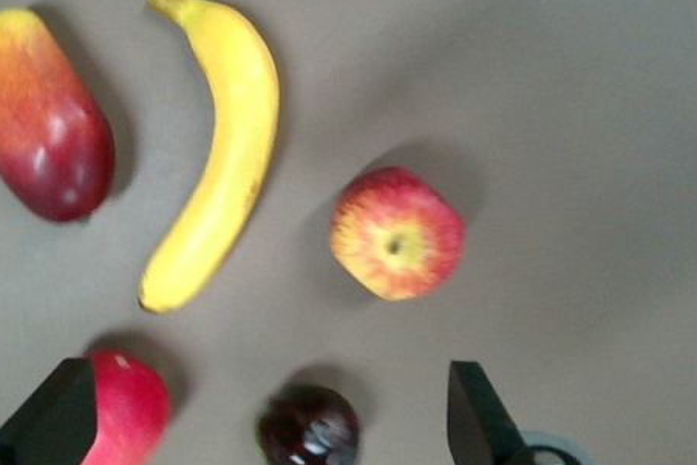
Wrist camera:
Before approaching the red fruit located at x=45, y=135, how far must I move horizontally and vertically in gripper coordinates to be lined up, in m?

left by 0.128 meters, up by 0.065 meters

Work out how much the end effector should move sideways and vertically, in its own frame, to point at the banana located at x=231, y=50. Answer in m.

left by 0.032 meters, up by 0.110 meters

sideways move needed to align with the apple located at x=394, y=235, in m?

right by 0.054 meters

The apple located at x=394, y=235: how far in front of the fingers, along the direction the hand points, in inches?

5.8 inches

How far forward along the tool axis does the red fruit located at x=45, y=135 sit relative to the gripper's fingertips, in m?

0.154 meters

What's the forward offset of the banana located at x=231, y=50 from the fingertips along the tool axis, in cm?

17.1 centimeters

